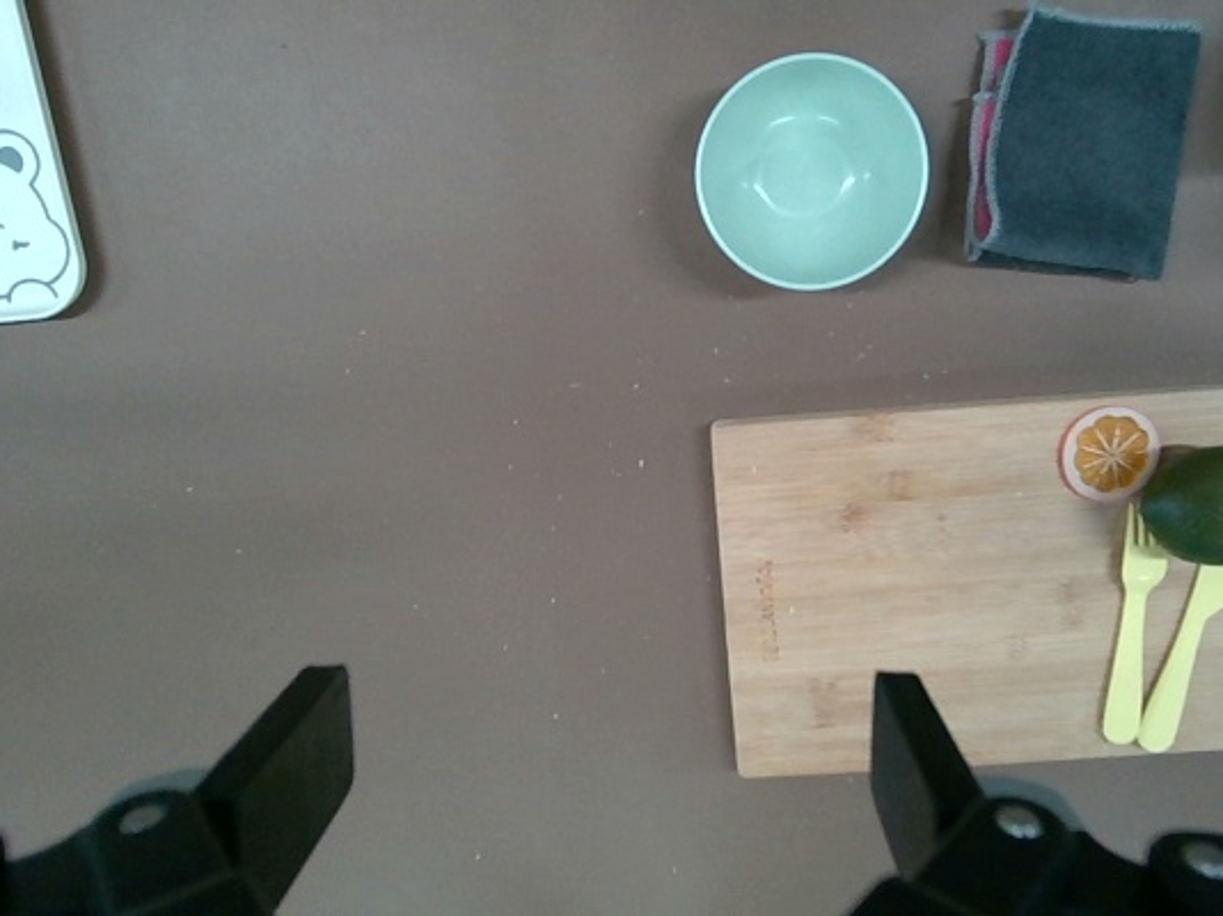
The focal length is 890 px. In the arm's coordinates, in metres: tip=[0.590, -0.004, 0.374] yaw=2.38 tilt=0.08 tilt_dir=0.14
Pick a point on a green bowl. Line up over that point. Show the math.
Green bowl: pixel (814, 149)
Going straight down, the gripper lands at: (683, 361)
Gap right in the picture ≈ 0.074 m
Gap up in the picture ≈ 0.121 m
Picture right, in the arm's axes = (cos(yaw), sin(yaw)) = (cos(2.38), sin(2.38)) = (-0.724, 0.690)
Picture up, in the arm's axes = (-sin(yaw), cos(yaw)) = (-0.690, -0.724)
Move = gap right × picture right + gap up × picture up = 0.074 × (-0.724, 0.690) + 0.121 × (-0.690, -0.724) = (-0.137, -0.037) m
Target = tip + move = (0.590, -0.004) + (-0.137, -0.037) = (0.453, -0.041) m
Length of the move = √((-0.137)² + (-0.037)²) = 0.142 m
Already lined up (within 0.02 m)? 0.142 ≥ 0.02, so no
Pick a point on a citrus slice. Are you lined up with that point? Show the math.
Citrus slice: pixel (1109, 447)
Going straight down, the gripper lands at: (683, 361)
Gap right in the picture ≈ 0.248 m
Gap up in the picture ≈ -0.050 m
Picture right, in the arm's axes = (cos(yaw), sin(yaw)) = (cos(2.38), sin(2.38)) = (-0.724, 0.690)
Picture up, in the arm's axes = (-sin(yaw), cos(yaw)) = (-0.690, -0.724)
Move = gap right × picture right + gap up × picture up = 0.248 × (-0.724, 0.690) + (-0.050) × (-0.690, -0.724) = (-0.145, 0.207) m
Target = tip + move = (0.590, -0.004) + (-0.145, 0.207) = (0.445, 0.203) m
Length of the move = √((-0.145)² + 0.207²) = 0.253 m
Lined up (within 0.02 m)? 0.253 ≥ 0.02, so no
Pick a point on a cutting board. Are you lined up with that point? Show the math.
Cutting board: pixel (894, 539)
Going straight down, the gripper lands at: (683, 361)
Gap right in the picture ≈ 0.126 m
Gap up in the picture ≈ -0.108 m
Picture right, in the arm's axes = (cos(yaw), sin(yaw)) = (cos(2.38), sin(2.38)) = (-0.724, 0.690)
Picture up, in the arm's axes = (-sin(yaw), cos(yaw)) = (-0.690, -0.724)
Move = gap right × picture right + gap up × picture up = 0.126 × (-0.724, 0.690) + (-0.108) × (-0.690, -0.724) = (-0.017, 0.165) m
Target = tip + move = (0.590, -0.004) + (-0.017, 0.165) = (0.573, 0.161) m
Length of the move = √((-0.017)² + 0.165²) = 0.166 m
Lined up (within 0.02 m)? 0.166 ≥ 0.02, so no
